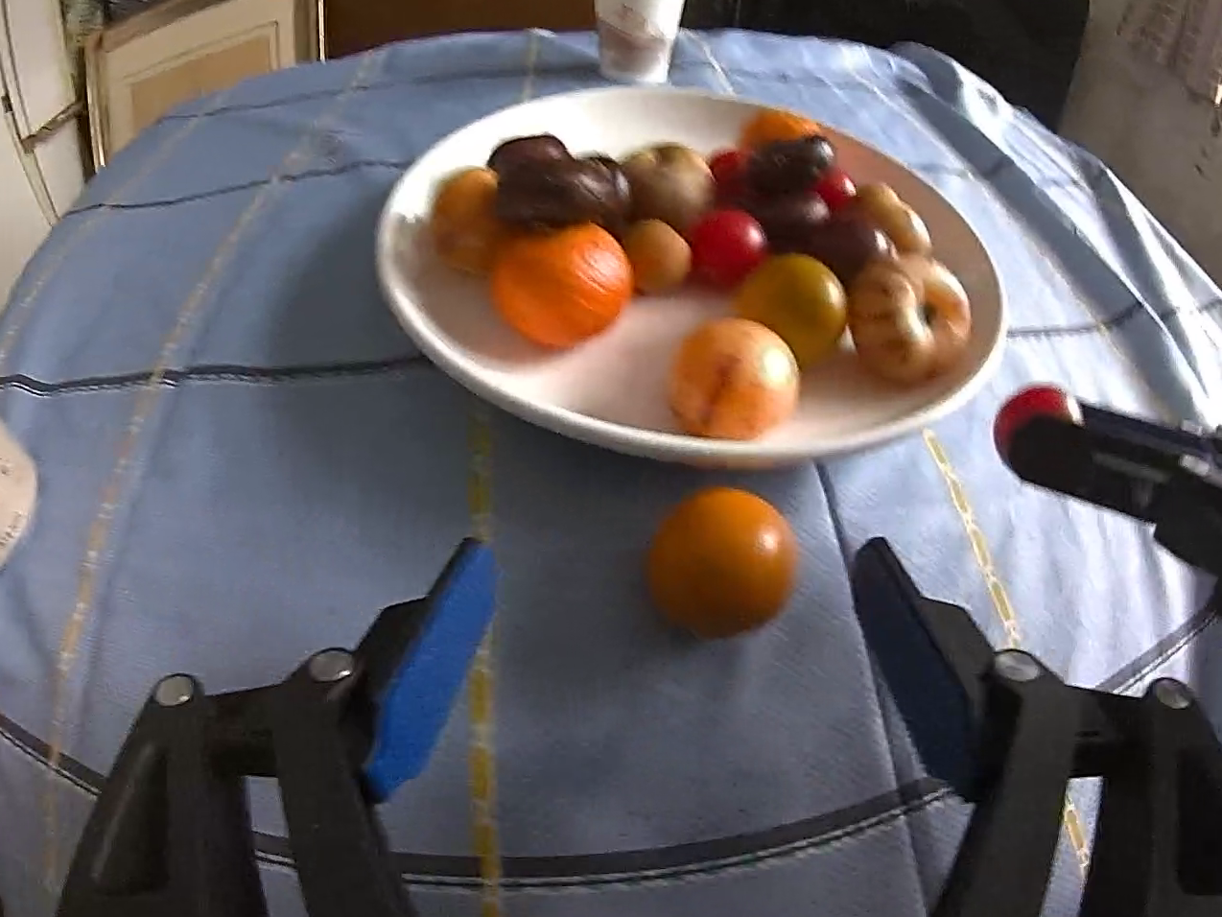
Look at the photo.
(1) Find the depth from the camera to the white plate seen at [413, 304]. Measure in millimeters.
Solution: 175 mm
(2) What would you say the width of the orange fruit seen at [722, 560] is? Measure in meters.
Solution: 0.037 m
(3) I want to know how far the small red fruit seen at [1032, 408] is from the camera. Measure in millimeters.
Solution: 132 mm
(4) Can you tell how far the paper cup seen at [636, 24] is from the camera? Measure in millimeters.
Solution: 372 mm
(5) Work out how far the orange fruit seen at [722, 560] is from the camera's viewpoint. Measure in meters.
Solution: 0.135 m
